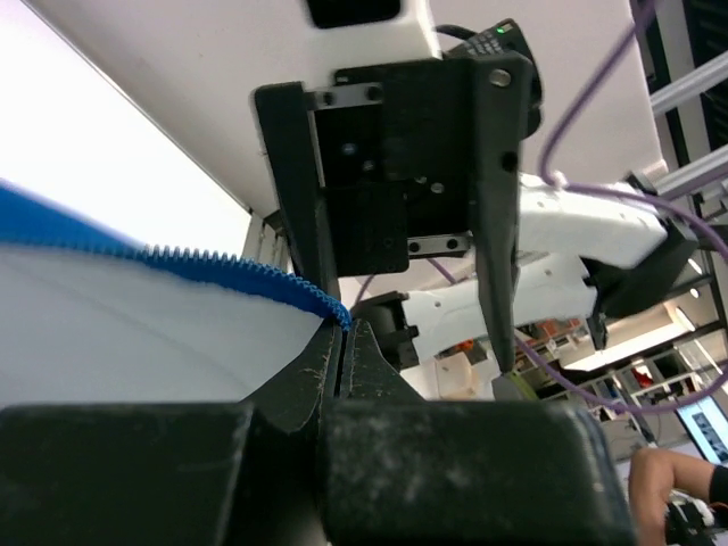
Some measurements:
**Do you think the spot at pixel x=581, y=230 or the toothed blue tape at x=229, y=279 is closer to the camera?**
In this photo, of the spot at pixel x=581, y=230 and the toothed blue tape at x=229, y=279, the one closer to the camera is the toothed blue tape at x=229, y=279.

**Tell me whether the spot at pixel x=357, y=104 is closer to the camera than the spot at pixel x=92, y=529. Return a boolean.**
False

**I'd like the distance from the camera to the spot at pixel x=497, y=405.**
The spot at pixel x=497, y=405 lies at roughly 34 millimetres from the camera.

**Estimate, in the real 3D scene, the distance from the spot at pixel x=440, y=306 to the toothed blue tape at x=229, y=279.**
Taking depth into account, the spot at pixel x=440, y=306 and the toothed blue tape at x=229, y=279 are 354 millimetres apart.

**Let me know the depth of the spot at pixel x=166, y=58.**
The distance from the camera to the spot at pixel x=166, y=58 comes out to 571 millimetres.

